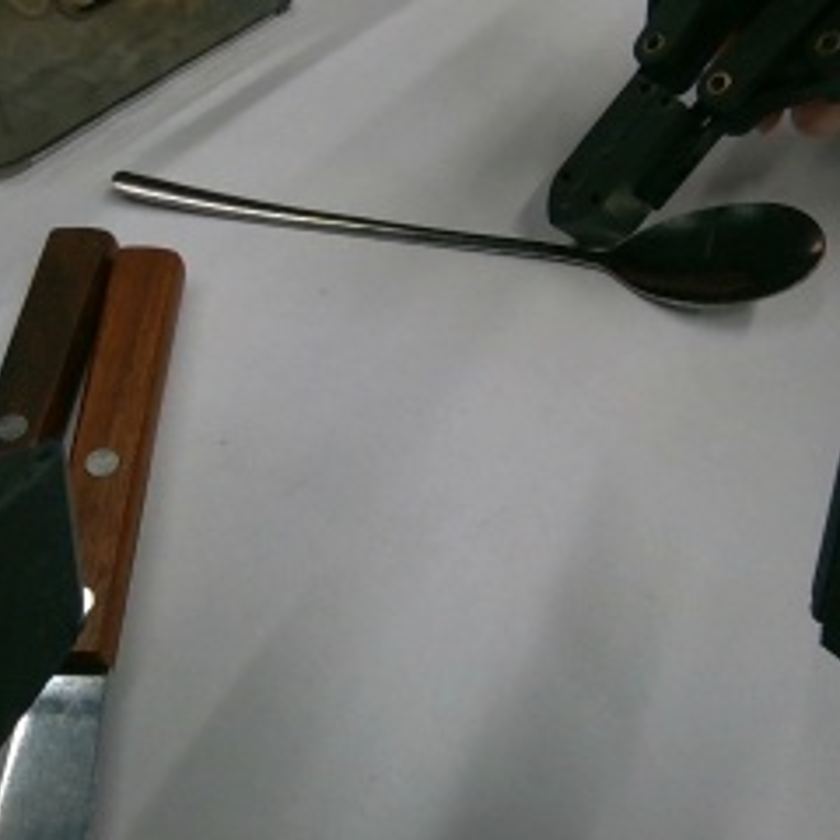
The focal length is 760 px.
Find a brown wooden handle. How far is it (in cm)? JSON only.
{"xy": [40, 376], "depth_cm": 15.1}
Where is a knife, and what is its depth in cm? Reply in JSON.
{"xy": [47, 796], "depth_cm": 11.2}
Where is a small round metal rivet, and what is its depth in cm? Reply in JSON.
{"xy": [103, 463], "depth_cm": 14.1}
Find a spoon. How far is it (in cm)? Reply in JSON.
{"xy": [726, 253], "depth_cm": 19.2}
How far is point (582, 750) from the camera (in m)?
0.128
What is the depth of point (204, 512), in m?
0.148
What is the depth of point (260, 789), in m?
0.118
